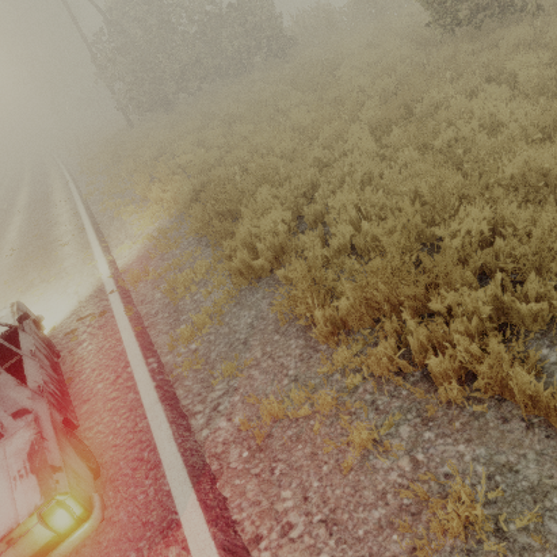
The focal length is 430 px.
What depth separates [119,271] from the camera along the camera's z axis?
8.12 metres

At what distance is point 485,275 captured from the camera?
4.19 meters

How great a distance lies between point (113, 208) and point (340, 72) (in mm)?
7763

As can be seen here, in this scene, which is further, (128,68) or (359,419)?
(128,68)

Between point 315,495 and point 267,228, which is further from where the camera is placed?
point 267,228

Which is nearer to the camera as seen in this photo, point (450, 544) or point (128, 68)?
point (450, 544)

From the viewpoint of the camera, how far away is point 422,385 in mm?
3472

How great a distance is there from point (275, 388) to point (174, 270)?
386 centimetres

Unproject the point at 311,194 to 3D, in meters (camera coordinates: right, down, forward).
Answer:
(0.52, -1.39, 7.27)

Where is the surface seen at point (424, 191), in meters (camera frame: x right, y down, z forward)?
(1.58, -0.94, 4.80)

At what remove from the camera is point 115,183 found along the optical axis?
1488 cm

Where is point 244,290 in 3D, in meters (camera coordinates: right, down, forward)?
(-0.47, 0.17, 5.80)

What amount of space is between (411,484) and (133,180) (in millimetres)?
13031

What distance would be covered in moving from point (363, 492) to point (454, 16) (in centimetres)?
1024

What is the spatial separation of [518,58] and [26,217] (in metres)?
17.0

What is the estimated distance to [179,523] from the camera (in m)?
3.17

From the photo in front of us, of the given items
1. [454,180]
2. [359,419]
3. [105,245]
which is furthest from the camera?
[105,245]

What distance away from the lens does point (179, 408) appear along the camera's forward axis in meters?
4.34

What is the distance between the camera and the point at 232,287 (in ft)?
19.2

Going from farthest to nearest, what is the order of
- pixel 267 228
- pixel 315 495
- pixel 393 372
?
pixel 267 228
pixel 393 372
pixel 315 495

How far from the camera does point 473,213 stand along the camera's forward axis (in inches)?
159

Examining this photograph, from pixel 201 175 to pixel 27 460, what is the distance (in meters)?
8.31
